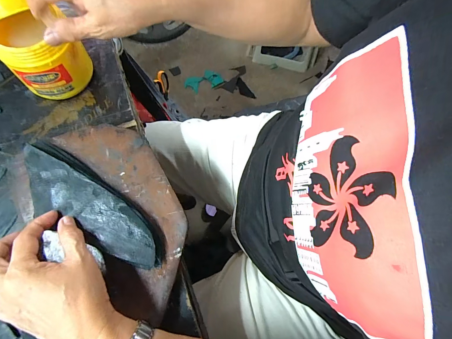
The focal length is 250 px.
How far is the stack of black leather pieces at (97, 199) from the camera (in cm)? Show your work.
Endpoints: (26, 168), (157, 250)
Actual size ≈ 17.6 cm
Apparent size = √((157 − 26)² + (250 − 168)²) = 155 px
Depth = focal length × actual size ÷ apparent size = 250 × 17.6 ÷ 155 = 28.4 cm
